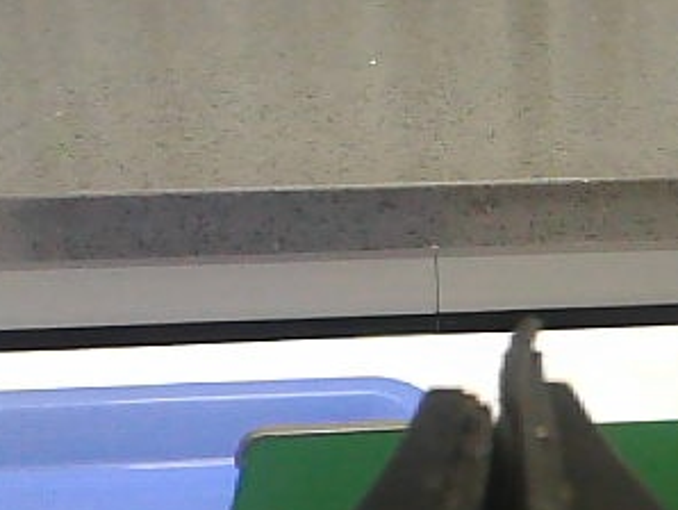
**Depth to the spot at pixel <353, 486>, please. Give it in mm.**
424 millimeters

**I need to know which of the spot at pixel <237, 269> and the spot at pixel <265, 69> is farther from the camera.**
the spot at pixel <265, 69>

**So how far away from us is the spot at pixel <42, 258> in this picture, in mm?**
624 millimeters

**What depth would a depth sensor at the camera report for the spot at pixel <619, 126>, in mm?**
636 millimeters

